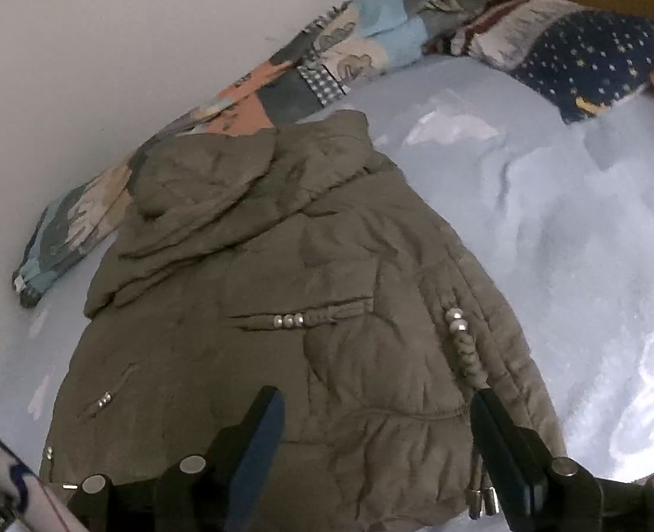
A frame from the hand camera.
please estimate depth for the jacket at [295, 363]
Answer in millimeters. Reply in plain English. The jacket at [295, 363] has a depth from the camera of 250 mm.
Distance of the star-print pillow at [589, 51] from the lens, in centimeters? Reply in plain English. Seen from the camera, the star-print pillow at [589, 51] lies at a depth of 37.6 cm.
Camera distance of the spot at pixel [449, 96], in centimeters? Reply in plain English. From where the picture was taken, the spot at pixel [449, 96] is about 56.1 cm away.
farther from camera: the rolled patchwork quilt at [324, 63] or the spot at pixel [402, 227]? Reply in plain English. In terms of distance to the camera, between the rolled patchwork quilt at [324, 63] and the spot at pixel [402, 227] the larger belongs to the rolled patchwork quilt at [324, 63].
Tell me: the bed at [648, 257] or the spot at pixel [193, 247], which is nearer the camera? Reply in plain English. Checking the bed at [648, 257] against the spot at pixel [193, 247], the one with less depth is the bed at [648, 257].
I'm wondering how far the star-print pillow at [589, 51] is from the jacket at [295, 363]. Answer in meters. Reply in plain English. The actual distance between the jacket at [295, 363] and the star-print pillow at [589, 51] is close to 0.604 m.
